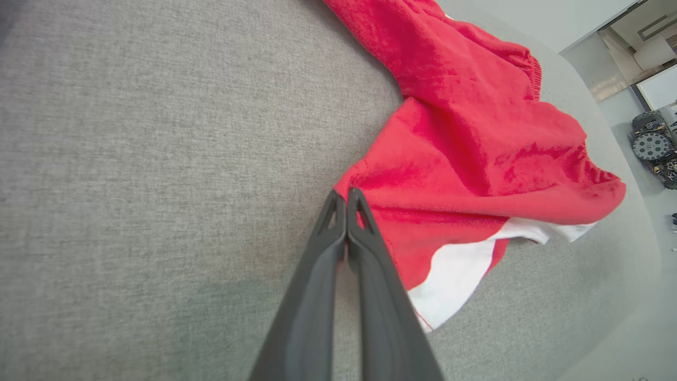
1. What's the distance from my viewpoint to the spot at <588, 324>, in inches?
9.6 inches
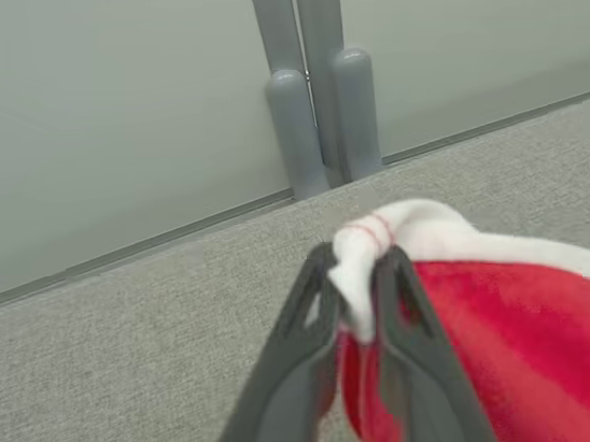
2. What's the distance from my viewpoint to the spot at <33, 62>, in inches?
16.3 inches
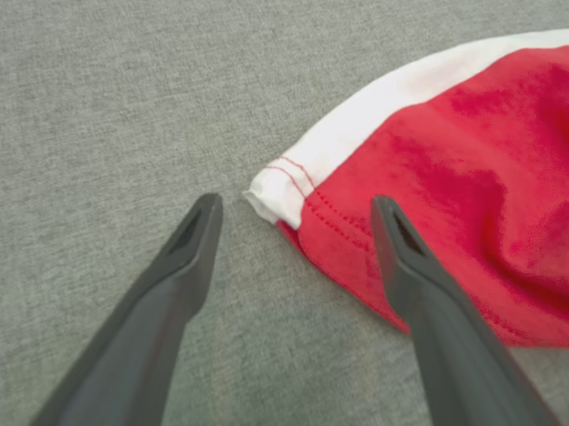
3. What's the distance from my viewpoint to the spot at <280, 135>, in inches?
5.3 inches
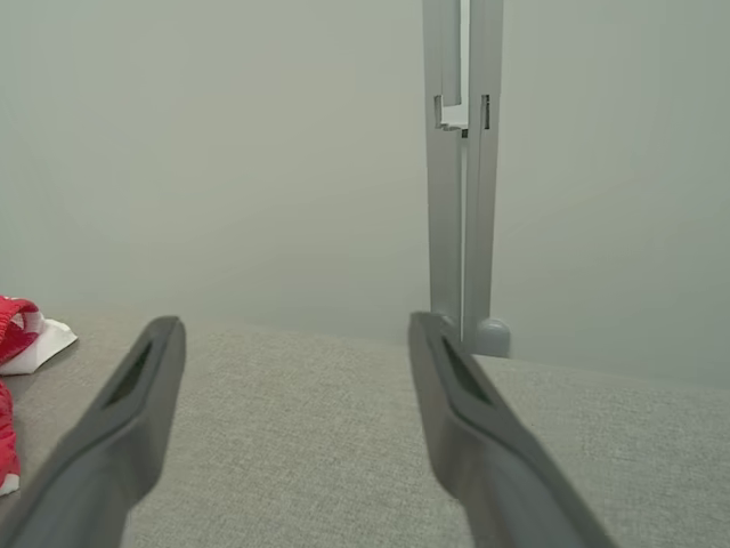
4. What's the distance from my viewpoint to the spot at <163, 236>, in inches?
32.9 inches
